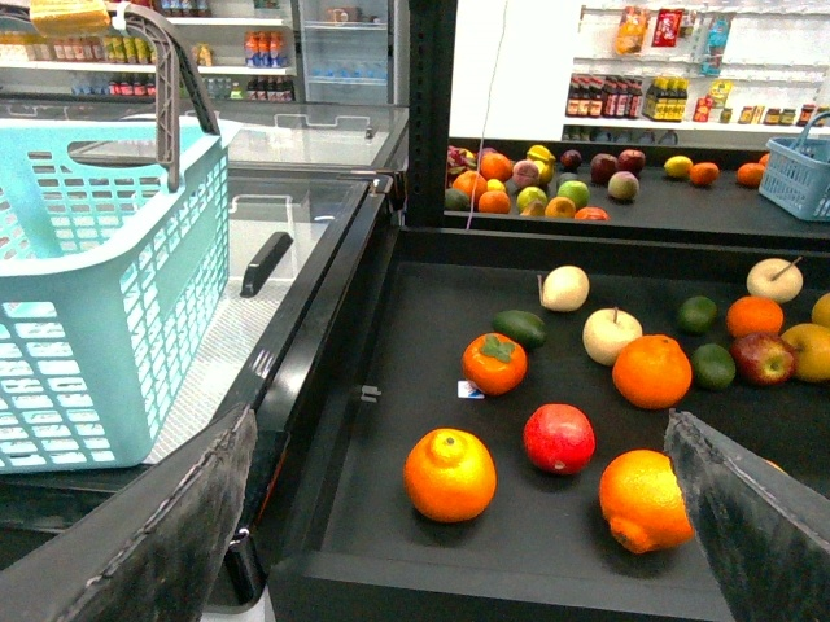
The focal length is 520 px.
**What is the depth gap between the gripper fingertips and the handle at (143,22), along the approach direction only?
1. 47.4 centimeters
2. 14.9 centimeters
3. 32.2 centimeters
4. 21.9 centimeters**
3. 32.2 centimeters

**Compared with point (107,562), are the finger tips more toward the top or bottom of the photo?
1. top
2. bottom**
1. top

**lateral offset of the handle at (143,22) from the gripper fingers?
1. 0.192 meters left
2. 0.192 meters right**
1. 0.192 meters left

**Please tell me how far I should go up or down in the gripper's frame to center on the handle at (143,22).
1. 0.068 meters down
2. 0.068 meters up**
2. 0.068 meters up

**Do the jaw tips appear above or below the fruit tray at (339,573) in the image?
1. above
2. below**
1. above

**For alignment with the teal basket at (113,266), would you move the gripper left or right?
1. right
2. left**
2. left

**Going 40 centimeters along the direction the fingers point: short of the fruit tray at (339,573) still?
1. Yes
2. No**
2. No

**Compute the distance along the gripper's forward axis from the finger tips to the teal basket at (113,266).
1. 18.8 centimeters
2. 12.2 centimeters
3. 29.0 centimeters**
1. 18.8 centimeters

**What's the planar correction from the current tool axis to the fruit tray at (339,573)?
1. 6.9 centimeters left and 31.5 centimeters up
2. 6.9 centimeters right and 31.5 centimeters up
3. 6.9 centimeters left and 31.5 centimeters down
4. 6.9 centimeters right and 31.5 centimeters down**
3. 6.9 centimeters left and 31.5 centimeters down

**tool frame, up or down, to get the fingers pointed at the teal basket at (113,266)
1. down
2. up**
1. down

